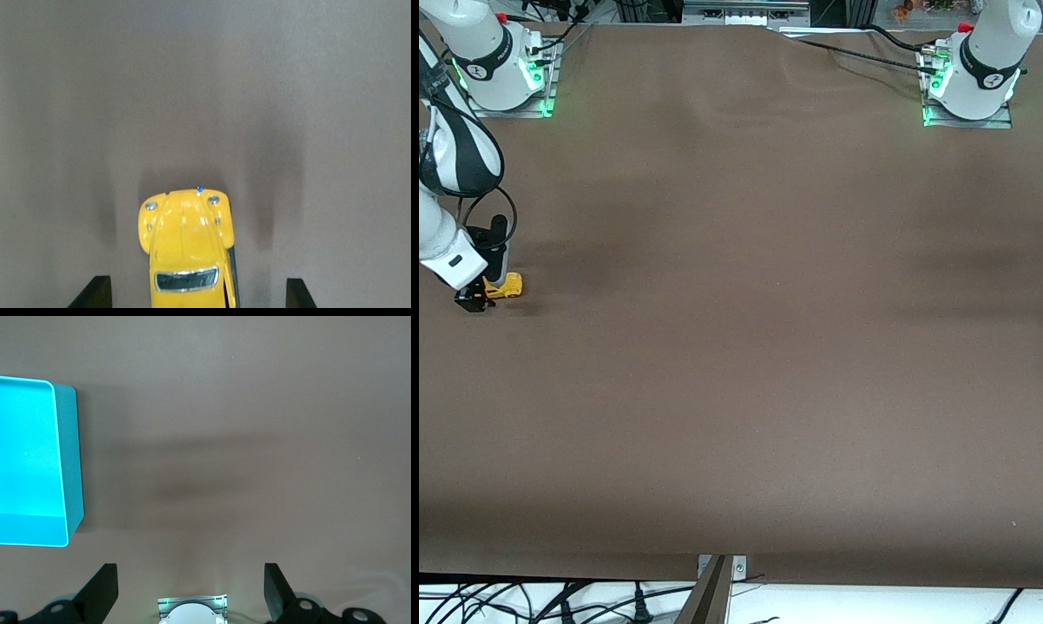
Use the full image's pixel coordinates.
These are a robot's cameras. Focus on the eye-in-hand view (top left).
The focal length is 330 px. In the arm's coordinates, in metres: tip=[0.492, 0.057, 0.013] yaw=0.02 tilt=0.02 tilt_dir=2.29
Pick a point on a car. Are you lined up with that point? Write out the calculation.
Car: at (192, 289)
Where the gripper would land: (201, 287)
Error right in the image ≈ -0.003 m
Error up in the image ≈ 0.008 m
Image right, in the arm's axes = (cos(yaw), sin(yaw)) = (cos(0.02), sin(0.02)) = (1.000, 0.020)
Image up, in the arm's axes = (-sin(yaw), cos(yaw)) = (-0.020, 1.000)
Move = error right × image right + error up × image up = -0.003 × (1.000, 0.020) + 0.008 × (-0.020, 1.000) = (-0.003, 0.008) m
New position = tip + move = (0.492, 0.057) + (-0.003, 0.008) = (0.489, 0.065) m
Distance to move = √((-0.003)² + 0.008²) = 0.009 m
Lined up (within 0.02 m)? 0.009 < 0.02, so yes
